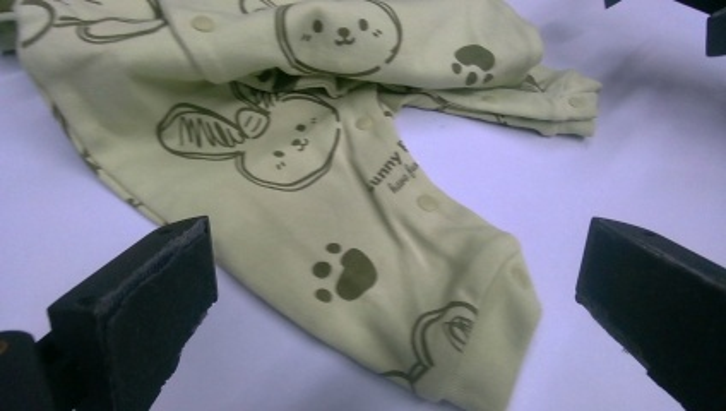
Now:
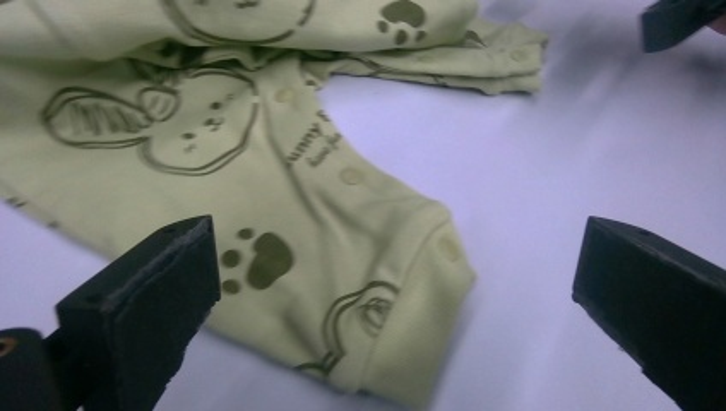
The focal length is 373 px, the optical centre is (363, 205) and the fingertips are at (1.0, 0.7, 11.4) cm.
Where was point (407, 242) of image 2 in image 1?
[484, 268]
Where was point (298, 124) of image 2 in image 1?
[380, 151]
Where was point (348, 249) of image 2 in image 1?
[427, 269]
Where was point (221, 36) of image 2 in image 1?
[318, 68]
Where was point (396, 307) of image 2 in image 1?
[476, 326]
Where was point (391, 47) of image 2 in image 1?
[461, 86]
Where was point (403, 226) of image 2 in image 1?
[479, 254]
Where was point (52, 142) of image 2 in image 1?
[162, 151]
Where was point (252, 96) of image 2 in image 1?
[336, 122]
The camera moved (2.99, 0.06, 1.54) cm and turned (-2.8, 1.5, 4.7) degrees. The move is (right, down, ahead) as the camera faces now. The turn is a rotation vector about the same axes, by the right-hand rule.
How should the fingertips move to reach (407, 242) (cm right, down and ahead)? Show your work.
In image 1: (484, 268)
Lens distortion: small
Without the rotation = (484, 268) rotated by (2.8, -1.5, -4.7) degrees = (477, 239)
Disparity in x = 477 - 407 = 70 px
Pixels from centre = 477 - 363 = 114 px
Depth = (focal length × move right - pixels from centre × move ahead) / disparity = (373 × 2.99 - 114 × 1.54) / 70 = (1115.27 - 175.56) / 70 = 939.71 / 70 = 13.4 cm
Right of the camera = (x - centre x) × depth / focal length = (407 - 363) × 13.4 / 373 = 1.6 cm
Down from the camera = (y - centre y) × depth / focal length = (242 - 205) × 13.4 / 373 = 1.3 cm
Offset = (right, down, depth) - fingertips = (1.6, 1.3, 13.4) - (1.0, 0.7, 11.4) = (0.6, 0.6, 2.0) cm
Would the fingertips close on that exact spot? no
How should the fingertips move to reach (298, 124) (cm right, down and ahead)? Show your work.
In image 1: (380, 151)
Lens distortion: small
Without the rotation = (380, 151) rotated by (2.8, -1.5, -4.7) degrees = (365, 131)
Disparity in x = 365 - 298 = 67 px
Pixels from centre = 365 - 363 = 2 px
Depth = (focal length × move right - pixels from centre × move ahead) / disparity = (373 × 2.99 - 2 × 1.54) / 67 = (1115.27 - 3.08) / 67 = 1112.19 / 67 = 16.6 cm
Right of the camera = (x - centre x) × depth / focal length = (298 - 363) × 16.6 / 373 = -2.9 cm
Down from the camera = (y - centre y) × depth / focal length = (124 - 205) × 16.6 / 373 = -3.6 cm
Offset = (right, down, depth) - fingertips = (-2.9, -3.6, 16.6) - (1.0, 0.7, 11.4) = (-3.9, -4.3, 5.2) cm
Would the fingertips close on that exact spot? no
